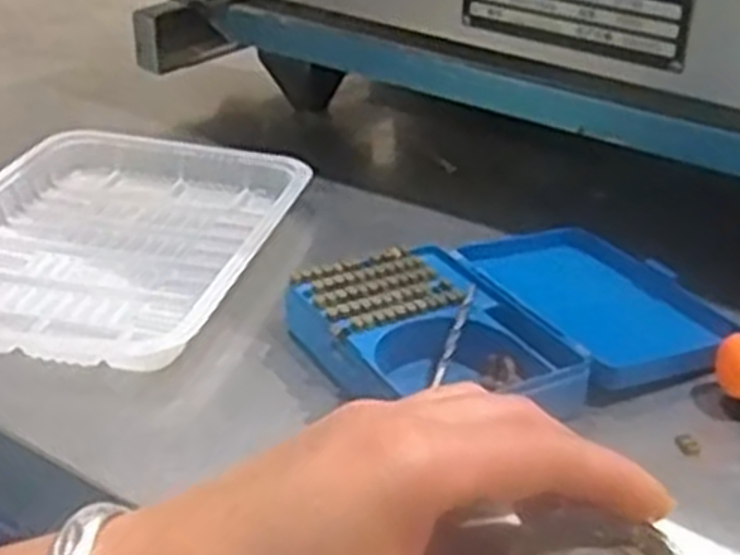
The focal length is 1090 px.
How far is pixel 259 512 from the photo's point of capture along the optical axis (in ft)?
0.843

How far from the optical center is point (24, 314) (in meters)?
0.430

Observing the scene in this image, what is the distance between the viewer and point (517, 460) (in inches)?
10.88

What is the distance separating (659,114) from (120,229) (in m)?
0.255

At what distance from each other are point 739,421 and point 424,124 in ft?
1.513

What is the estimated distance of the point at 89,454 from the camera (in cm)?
35.6

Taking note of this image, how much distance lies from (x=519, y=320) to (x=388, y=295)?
49 millimetres

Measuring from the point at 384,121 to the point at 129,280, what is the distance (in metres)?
0.393

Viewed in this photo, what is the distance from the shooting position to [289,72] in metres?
0.632

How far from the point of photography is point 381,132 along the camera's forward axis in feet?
2.690

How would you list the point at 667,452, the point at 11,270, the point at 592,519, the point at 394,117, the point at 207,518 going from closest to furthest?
the point at 207,518
the point at 592,519
the point at 667,452
the point at 11,270
the point at 394,117

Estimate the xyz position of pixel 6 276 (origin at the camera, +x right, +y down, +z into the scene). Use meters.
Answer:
(-0.152, -0.001, 0.459)

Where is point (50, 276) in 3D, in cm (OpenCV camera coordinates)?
(-13.4, -0.1, 45.9)

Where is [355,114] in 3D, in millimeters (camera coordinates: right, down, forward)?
(-11, -122, 817)

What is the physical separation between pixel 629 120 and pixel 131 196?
9.56 inches

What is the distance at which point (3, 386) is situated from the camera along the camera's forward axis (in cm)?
39.5

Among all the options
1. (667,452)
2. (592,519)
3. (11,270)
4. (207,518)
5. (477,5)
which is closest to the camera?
(207,518)

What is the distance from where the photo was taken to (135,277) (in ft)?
1.513

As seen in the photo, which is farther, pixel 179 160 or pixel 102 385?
pixel 179 160

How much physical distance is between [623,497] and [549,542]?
0.081ft

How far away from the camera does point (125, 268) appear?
47.0 centimetres

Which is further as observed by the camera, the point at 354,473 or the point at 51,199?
the point at 51,199
